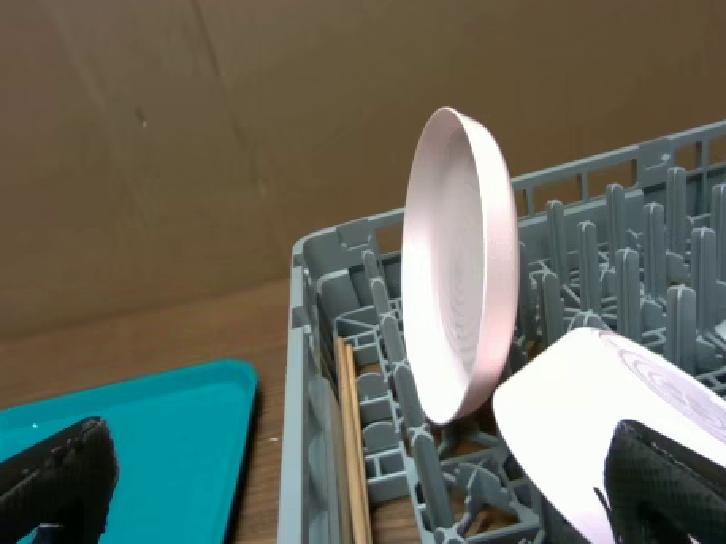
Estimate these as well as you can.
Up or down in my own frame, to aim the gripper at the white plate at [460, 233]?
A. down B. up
A

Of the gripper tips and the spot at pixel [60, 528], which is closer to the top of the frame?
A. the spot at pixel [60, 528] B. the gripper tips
B

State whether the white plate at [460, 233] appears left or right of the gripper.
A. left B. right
B

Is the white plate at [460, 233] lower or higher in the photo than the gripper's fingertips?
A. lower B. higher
B

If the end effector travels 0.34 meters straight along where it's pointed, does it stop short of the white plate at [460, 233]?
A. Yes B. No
B

